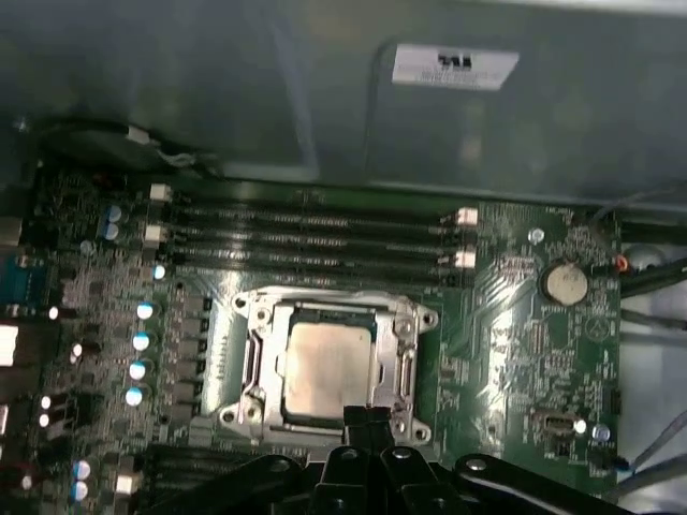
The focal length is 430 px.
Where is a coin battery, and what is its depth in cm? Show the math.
Pixel: (563, 284)
Opposite edges: (550, 269), (581, 300)
Apparent span = sqrt((581 - 550)^2 + (300 - 269)^2) = 44 px
Real span: about 2.1 cm
Depth = focal length * real span / apparent span = 430 * 2.1 / 44 = 20.5 cm
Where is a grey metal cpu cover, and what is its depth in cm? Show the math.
Pixel: (281, 319)
Opposite edges: (324, 435), (332, 290)
Apparent span = sqrt((332 - 324)^2 + (435 - 290)^2) = 145 px
Real span: about 6.9 cm
Depth = focal length * real span / apparent span = 430 * 6.9 / 145 = 20.5 cm
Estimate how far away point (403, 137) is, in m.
0.157
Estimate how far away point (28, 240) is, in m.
0.198
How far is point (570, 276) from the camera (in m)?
0.208
